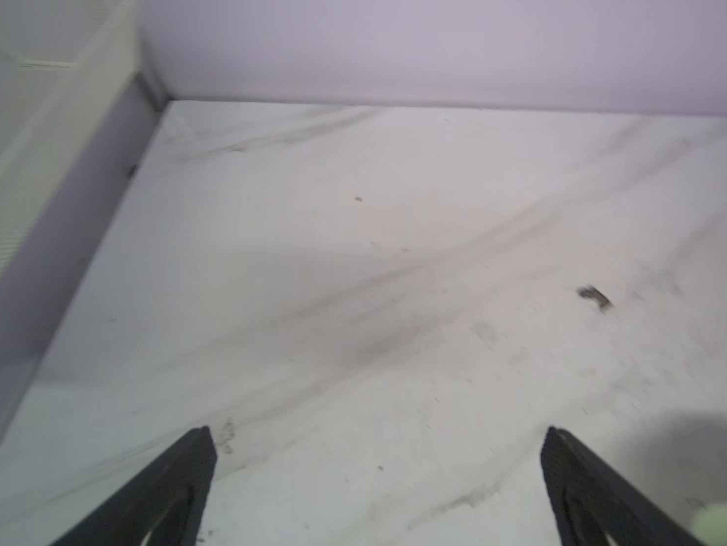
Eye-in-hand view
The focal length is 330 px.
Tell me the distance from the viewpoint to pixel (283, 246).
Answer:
~366 mm
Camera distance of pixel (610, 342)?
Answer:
~304 mm
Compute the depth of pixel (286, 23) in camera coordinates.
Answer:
~422 mm
